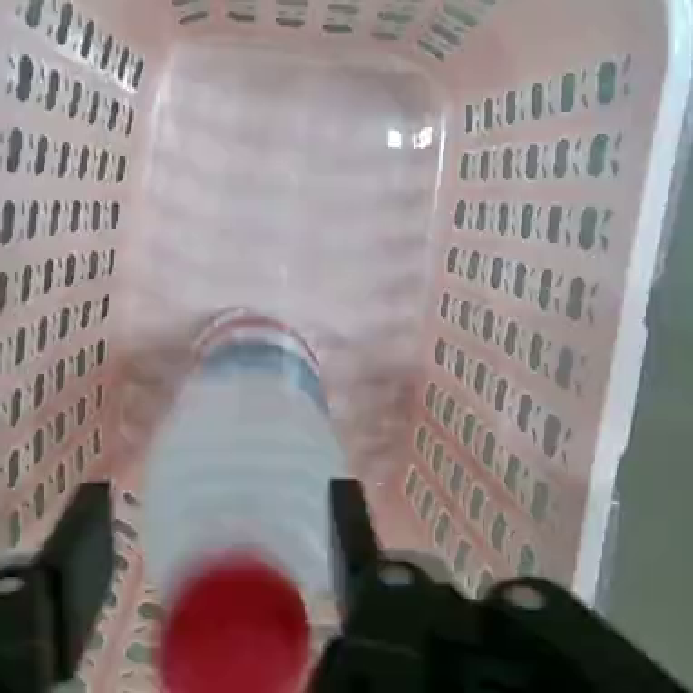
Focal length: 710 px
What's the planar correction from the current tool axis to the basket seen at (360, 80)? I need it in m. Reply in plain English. To aim the arm at the basket, jog it 0.056 m to the right and 0.121 m up.
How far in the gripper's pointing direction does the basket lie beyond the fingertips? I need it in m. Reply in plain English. The forward offset of the basket from the gripper's fingertips along the gripper's pointing direction is 0.208 m.
